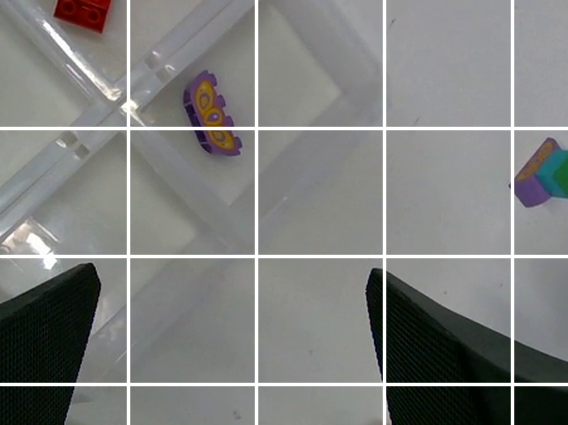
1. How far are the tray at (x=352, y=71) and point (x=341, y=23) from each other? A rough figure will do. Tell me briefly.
Somewhere around 37 millimetres.
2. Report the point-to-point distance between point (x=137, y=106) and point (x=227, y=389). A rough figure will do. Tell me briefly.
Best guess: 252 millimetres.
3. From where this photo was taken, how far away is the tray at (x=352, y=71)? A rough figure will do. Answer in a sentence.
Its depth is about 384 millimetres.
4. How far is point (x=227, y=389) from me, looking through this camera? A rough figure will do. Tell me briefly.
Maybe 415 millimetres.
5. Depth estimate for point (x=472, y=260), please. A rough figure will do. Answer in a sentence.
The depth is 480 millimetres.
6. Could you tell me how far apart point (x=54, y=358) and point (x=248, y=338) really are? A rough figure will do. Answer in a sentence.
They're about 311 millimetres apart.
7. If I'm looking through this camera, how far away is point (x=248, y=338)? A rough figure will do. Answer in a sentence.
I'd say 415 millimetres.
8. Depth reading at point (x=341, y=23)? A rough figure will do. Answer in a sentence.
It's 365 millimetres away.
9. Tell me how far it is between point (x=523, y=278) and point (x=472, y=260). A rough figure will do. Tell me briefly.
Estimated: 65 millimetres.
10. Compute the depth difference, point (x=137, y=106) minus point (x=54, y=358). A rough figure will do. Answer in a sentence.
Point (x=137, y=106) is farther by 170 millimetres.
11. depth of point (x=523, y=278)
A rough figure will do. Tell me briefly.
Close to 503 millimetres.
